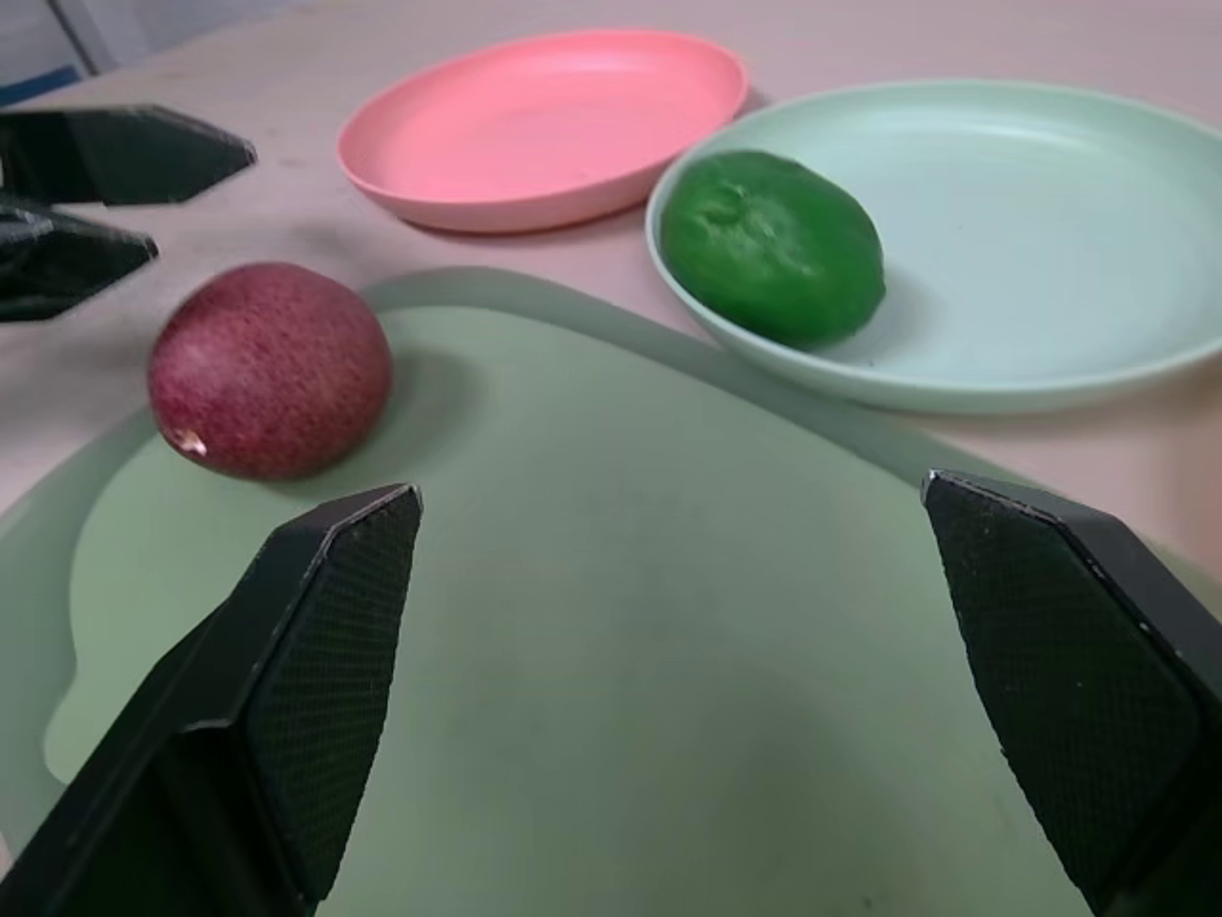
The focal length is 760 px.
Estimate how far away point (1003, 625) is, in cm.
8.3
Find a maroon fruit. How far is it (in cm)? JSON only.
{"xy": [270, 367], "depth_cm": 19.6}
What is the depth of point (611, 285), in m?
0.274
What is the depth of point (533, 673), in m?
0.172
